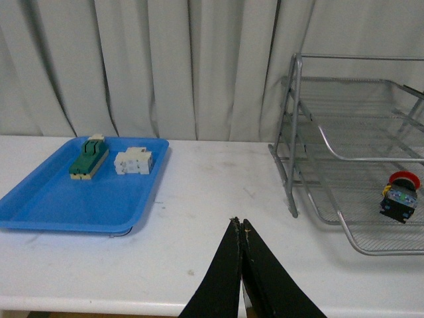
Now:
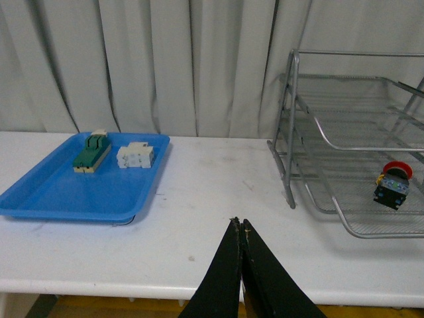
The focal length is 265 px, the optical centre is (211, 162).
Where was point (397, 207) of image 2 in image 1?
[404, 220]
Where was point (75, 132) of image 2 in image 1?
[73, 136]
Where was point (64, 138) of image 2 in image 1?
[61, 142]
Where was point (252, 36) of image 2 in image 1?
[253, 38]
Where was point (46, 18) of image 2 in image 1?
[40, 20]
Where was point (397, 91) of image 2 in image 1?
[402, 95]
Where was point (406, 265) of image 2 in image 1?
[413, 279]
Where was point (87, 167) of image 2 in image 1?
[84, 174]
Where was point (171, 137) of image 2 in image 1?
[171, 141]
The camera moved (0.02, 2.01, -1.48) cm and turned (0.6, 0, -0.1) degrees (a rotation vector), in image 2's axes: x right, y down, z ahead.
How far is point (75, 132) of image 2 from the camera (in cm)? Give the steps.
In image 1: (73, 136)
Lens distortion: small
Without the rotation = (73, 136) rotated by (-0.6, 0, 0.1) degrees = (73, 139)
Parallax in y = 139 − 132 = 7 px, too small to triangulate
Estimated depth ≈ 75.8 cm
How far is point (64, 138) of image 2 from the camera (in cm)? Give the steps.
In image 1: (61, 142)
Lens distortion: small
Without the rotation = (61, 142) rotated by (-0.6, 0, 0.1) degrees = (61, 145)
Parallax in y = 145 − 138 = 7 px, too small to triangulate
Estimated depth ≈ 73.2 cm
